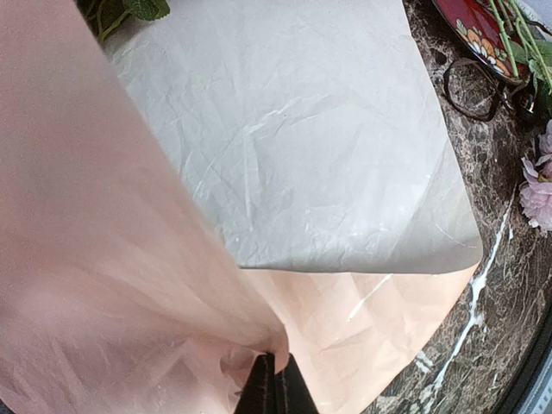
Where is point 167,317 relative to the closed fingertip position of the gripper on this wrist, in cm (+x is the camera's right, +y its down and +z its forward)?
(-4.6, -0.7, 2.4)

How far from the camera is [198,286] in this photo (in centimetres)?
12.7

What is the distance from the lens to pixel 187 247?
0.437 feet

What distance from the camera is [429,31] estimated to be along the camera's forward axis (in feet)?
0.63

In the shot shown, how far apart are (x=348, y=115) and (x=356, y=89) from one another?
0.02 m

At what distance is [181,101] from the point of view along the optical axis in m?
0.14

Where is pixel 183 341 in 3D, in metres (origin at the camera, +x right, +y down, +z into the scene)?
(-0.036, 0.057, 0.115)

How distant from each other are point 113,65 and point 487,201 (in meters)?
0.27

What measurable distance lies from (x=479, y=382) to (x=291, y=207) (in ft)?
0.68

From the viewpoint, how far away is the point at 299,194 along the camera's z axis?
0.15 m

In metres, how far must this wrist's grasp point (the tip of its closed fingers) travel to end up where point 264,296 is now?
0.04

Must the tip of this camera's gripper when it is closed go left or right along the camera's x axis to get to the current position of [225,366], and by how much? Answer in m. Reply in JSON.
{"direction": "left", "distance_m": 0.021}

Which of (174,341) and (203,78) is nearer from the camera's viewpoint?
(174,341)

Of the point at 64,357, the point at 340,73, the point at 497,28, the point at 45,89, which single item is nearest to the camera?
the point at 64,357

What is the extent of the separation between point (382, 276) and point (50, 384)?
172mm

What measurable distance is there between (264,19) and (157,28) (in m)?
0.07

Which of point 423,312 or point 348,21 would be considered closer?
point 423,312

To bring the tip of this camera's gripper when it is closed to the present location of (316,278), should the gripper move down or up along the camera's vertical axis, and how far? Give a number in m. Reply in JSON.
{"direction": "up", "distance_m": 0.020}

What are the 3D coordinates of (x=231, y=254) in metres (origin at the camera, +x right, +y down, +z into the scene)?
(-0.018, 0.022, 0.142)

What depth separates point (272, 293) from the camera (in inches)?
5.34

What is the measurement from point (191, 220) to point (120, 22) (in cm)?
12.8

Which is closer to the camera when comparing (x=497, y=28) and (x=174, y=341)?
(x=174, y=341)

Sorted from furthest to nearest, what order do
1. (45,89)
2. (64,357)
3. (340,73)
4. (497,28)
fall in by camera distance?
(497,28) > (340,73) > (45,89) > (64,357)

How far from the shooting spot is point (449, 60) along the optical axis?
19.1cm

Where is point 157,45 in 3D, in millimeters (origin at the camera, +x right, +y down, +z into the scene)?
(-63, -93, 143)

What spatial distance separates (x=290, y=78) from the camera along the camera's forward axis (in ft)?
0.52

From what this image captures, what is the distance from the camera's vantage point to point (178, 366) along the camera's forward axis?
0.365ft
